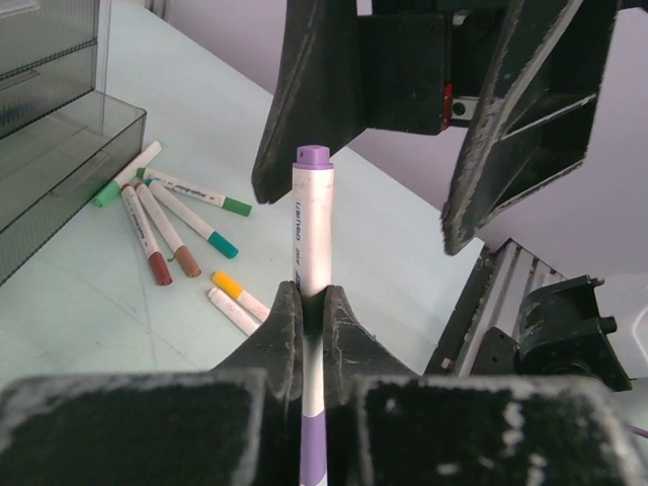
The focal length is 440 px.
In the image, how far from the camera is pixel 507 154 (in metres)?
0.132

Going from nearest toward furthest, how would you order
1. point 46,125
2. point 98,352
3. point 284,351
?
point 284,351 < point 98,352 < point 46,125

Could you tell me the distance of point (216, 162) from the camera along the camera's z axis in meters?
0.521

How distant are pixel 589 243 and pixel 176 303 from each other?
557mm

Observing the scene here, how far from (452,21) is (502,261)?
1.640ft

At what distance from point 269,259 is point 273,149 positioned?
0.298 metres

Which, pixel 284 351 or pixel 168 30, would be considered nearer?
pixel 284 351

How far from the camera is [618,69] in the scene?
0.506 m

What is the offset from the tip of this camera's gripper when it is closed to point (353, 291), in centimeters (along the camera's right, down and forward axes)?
(3.3, 3.3, 31.1)

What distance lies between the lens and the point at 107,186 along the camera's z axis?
0.417 meters

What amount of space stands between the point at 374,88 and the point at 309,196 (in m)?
0.091

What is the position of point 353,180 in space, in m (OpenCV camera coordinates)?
(0.042, -0.087, 0.608)

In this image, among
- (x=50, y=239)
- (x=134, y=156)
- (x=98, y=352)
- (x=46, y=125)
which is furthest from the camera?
(x=134, y=156)

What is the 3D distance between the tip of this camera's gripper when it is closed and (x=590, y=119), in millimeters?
112

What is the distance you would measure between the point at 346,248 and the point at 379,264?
0.138 ft

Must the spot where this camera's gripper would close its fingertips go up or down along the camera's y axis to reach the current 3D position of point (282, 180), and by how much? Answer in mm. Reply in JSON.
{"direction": "up", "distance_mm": 42}

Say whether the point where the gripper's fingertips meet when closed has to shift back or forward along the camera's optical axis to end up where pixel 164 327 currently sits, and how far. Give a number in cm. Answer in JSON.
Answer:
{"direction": "forward", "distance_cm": 20.1}

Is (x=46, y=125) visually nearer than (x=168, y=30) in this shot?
Yes

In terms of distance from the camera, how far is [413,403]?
0.033 meters

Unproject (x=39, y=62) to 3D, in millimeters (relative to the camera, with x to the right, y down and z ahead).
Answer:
(-227, -144, 345)

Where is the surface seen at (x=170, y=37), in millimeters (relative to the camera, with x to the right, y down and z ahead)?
(-245, -327, 692)

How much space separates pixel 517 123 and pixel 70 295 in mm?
340

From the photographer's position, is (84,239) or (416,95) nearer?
(416,95)

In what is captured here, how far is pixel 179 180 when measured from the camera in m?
0.460

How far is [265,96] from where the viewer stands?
2.240 feet

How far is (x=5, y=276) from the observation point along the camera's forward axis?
0.319 metres

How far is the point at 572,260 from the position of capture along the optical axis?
0.632 meters
